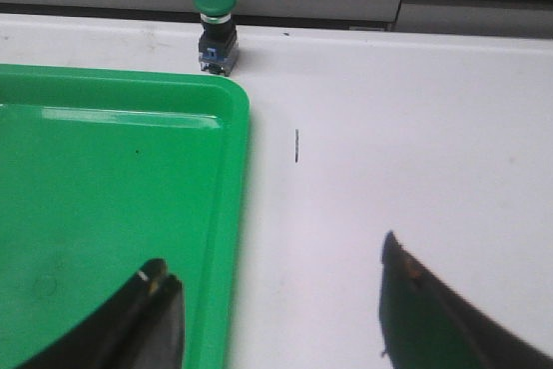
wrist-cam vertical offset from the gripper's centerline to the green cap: 1.8 inches up
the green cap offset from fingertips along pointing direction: 14.2 inches
